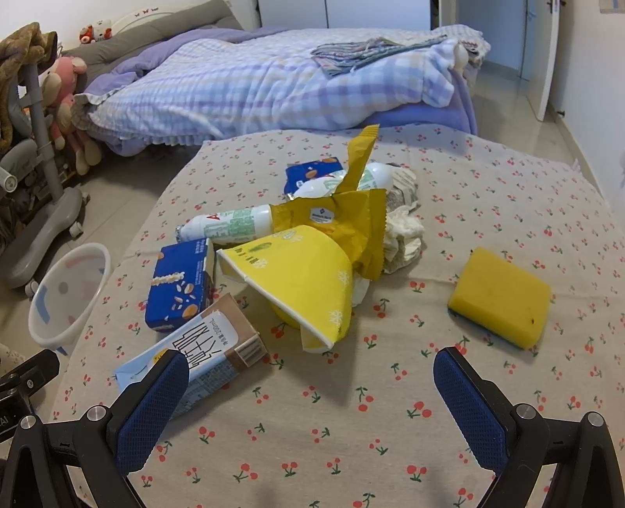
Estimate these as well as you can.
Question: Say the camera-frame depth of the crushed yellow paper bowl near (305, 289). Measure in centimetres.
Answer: About 17.7 centimetres.

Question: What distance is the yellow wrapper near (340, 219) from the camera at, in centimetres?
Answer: About 22.1 centimetres.

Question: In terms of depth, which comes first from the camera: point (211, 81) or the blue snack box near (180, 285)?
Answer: The blue snack box near (180, 285).

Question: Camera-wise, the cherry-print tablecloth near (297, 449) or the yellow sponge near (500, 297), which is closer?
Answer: The cherry-print tablecloth.

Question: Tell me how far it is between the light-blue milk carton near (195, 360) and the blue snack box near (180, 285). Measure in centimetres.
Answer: About 7.8 centimetres.

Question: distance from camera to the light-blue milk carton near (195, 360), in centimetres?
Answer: About 17.2 centimetres.

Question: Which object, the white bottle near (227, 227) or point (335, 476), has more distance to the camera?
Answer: The white bottle near (227, 227).

